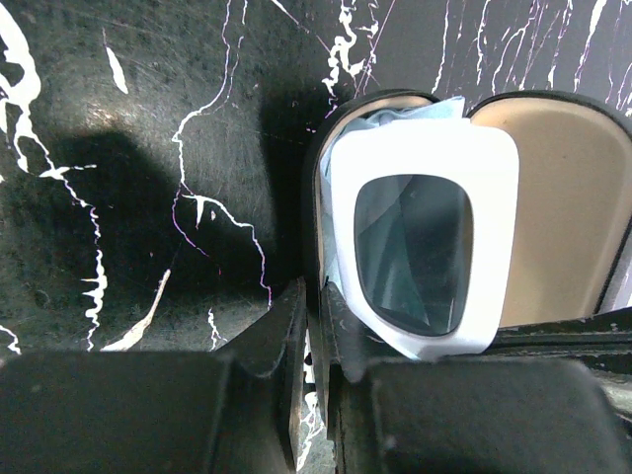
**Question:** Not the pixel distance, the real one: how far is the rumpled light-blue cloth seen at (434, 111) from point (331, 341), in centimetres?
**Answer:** Around 7.8 cm

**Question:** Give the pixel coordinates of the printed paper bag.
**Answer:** No printed paper bag in view, so I can't say.

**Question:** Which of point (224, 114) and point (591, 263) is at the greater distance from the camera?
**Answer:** Point (591, 263)

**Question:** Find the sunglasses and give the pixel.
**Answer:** (425, 248)

